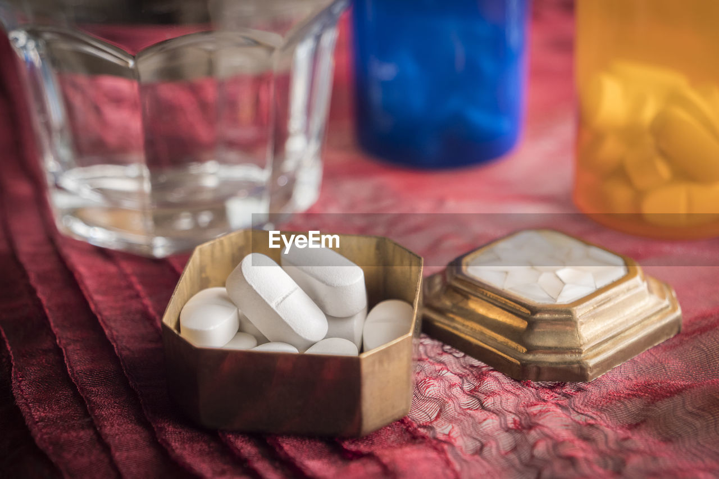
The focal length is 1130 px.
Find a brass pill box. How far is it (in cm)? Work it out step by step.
Location: (293, 374)
Edge pixels: (166, 365), (412, 343)
Size in pixels = √((412 - 166)² + (365 - 343)²) = 247 px
Actual size ≈ 4.0 cm
Distance from the camera = focal length × actual size / size in pixels = 1130 × 4.0 / 247 = 18.3 cm
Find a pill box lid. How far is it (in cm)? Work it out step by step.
Location: (548, 324)
Edge pixels: (423, 314), (679, 327)
Size in pixels = √((679 - 423)² + (327 - 314)²) = 256 px
Actual size ≈ 4.6 cm
Distance from the camera = focal length × actual size / size in pixels = 1130 × 4.6 / 256 = 20.3 cm
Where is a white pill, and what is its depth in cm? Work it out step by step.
Location: (275, 302)
Edge pixels: (236, 267), (317, 341)
Size in pixels = √((317 - 236)² + (341 - 267)²) = 110 px
Actual size ≈ 1.8 cm
Distance from the camera = focal length × actual size / size in pixels = 1130 × 1.8 / 110 = 18.5 cm
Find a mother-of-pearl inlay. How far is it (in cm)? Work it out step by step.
Location: (546, 266)
Edge pixels: (467, 263), (626, 270)
Size in pixels = √((626 - 467)² + (270 - 263)²) = 159 px
Actual size ≈ 3.0 cm
Distance from the camera = focal length × actual size / size in pixels = 1130 × 3.0 / 159 = 21.3 cm
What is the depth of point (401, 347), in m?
0.179
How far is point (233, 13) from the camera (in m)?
0.276
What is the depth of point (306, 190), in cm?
27.9
